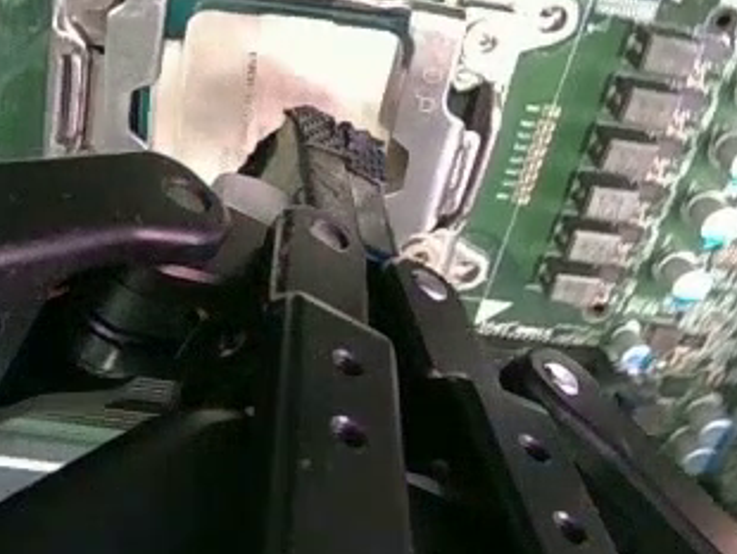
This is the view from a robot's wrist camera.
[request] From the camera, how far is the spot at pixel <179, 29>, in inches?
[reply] It's 6.3 inches away.
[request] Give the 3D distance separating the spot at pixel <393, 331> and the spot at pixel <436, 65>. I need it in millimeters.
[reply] They're about 69 millimeters apart.
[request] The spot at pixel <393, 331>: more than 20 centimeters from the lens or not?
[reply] nope
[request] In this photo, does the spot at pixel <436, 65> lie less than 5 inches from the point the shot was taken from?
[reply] nope
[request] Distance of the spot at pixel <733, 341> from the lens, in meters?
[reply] I'd estimate 0.224 meters.
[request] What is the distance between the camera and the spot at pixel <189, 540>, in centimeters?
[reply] Estimated at 7.2 centimeters.
